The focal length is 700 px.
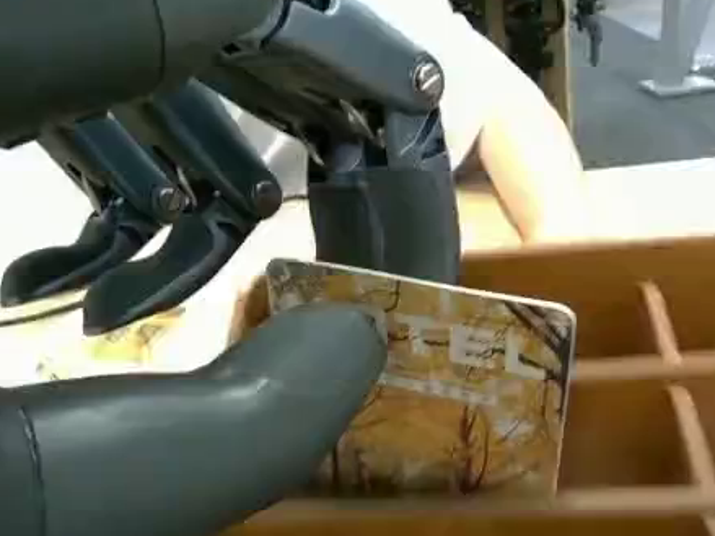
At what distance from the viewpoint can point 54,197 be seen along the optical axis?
53.5 centimetres

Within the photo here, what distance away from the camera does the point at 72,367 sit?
389mm

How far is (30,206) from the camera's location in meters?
0.509

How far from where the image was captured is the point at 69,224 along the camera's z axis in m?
0.546

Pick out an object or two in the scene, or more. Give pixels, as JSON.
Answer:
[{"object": "gold-and-brown patterned card", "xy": [468, 395]}]
